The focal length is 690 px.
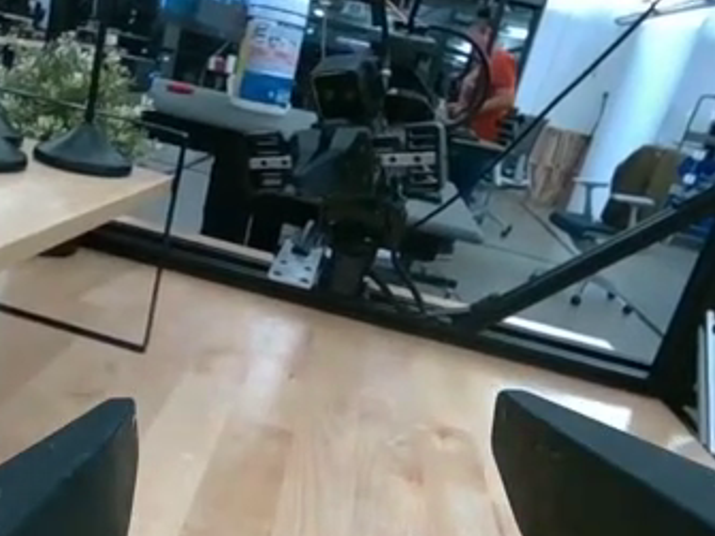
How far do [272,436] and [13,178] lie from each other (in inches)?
9.51

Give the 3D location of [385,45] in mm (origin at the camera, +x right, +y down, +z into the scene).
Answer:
(22, -195, 629)

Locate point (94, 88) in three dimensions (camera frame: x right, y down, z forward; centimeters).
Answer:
(-20.2, -13.9, 51.4)

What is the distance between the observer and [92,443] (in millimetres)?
82

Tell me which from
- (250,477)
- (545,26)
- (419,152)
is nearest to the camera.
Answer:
(250,477)

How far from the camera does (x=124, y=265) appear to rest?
2.388 feet

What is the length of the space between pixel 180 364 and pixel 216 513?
190 mm

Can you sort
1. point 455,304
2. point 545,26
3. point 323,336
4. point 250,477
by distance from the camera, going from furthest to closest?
point 545,26 → point 455,304 → point 323,336 → point 250,477

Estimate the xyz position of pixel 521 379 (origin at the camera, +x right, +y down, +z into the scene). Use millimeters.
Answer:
(163, 113, 728)

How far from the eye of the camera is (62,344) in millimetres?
514

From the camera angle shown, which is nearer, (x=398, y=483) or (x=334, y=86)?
(x=398, y=483)

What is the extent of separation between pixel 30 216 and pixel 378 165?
327 mm

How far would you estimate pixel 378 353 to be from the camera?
69.0 centimetres

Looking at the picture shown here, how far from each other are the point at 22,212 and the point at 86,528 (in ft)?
0.962

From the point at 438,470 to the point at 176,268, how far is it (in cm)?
39.8

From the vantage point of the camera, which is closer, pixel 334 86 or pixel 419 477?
pixel 419 477

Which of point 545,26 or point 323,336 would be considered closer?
point 323,336

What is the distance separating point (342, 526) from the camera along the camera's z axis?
1.324ft

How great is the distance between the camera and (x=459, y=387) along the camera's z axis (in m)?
0.661

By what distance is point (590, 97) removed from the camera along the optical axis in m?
4.876

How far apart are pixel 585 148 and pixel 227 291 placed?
457.0cm

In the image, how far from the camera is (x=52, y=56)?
2.084ft

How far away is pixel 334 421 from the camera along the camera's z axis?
1.721ft
